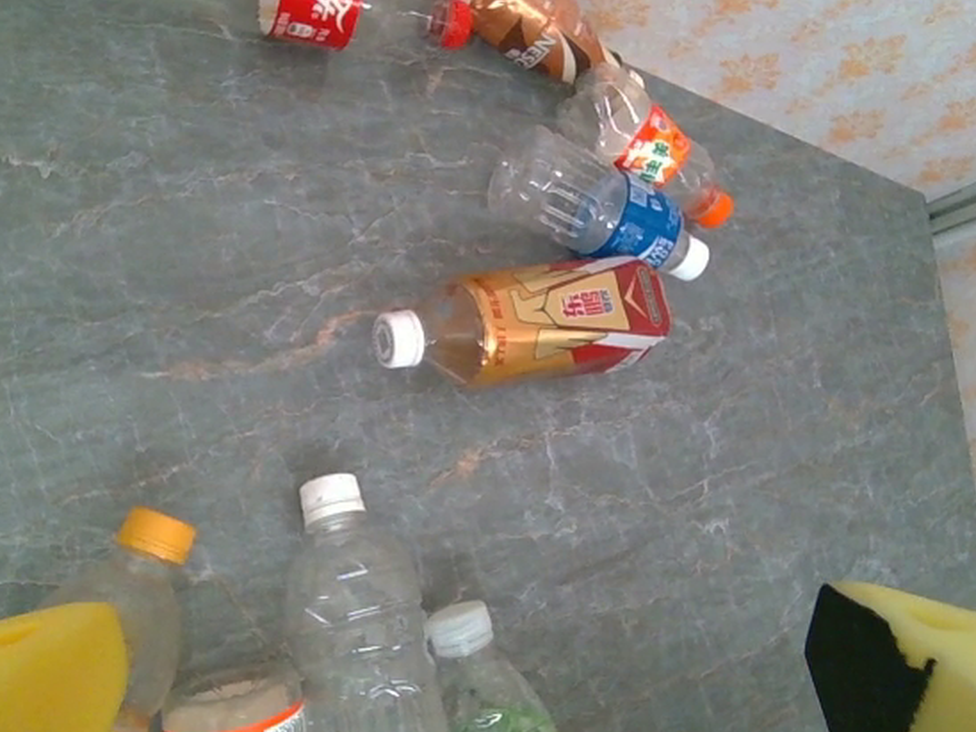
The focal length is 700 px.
1. Someone behind the camera is looking at the white-capped bottle located at 553,186. Which way should they turn their head to see the labelled bottle located at 353,617, right or left?
left
2. If this camera image were flipped horizontally twice, which side of the gold-labelled bottle located at 588,316 would the labelled bottle located at 353,617 be on: left or right?
left
